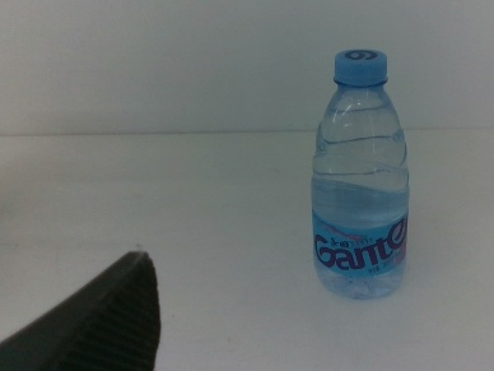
### Would the test x < width / 2 evaluate to true for the blue cap near (360, 64)?
no

### If a pan meant to centre the blue cap near (360, 64) went the right way but far too far, which edge of the view would the blue cap near (360, 64) drift toward, left or right?
left

### Would a negative result for the width of the blue cap near (360, 64) minus the width of the bottle near (360, 190) indicate a calculation mistake?
no

### If a claw at its widest opening fit the blue cap near (360, 64) with no room to spare, could it pick up the bottle near (360, 190)?
no

